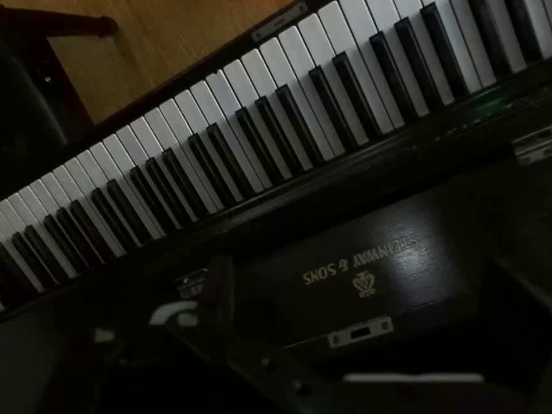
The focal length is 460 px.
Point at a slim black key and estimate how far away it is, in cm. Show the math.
Pixel: (244, 117)
Endpoints: (239, 109), (277, 182)
Size in the image = √((277 - 239)² + (182 - 109)²) = 82 px
Real size ≈ 9.6 cm
Distance = focal length × real size / size in the image = 460 × 9.6 / 82 = 53.9 cm
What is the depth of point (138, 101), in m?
0.58
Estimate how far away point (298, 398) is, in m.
0.08
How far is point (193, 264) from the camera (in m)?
0.50
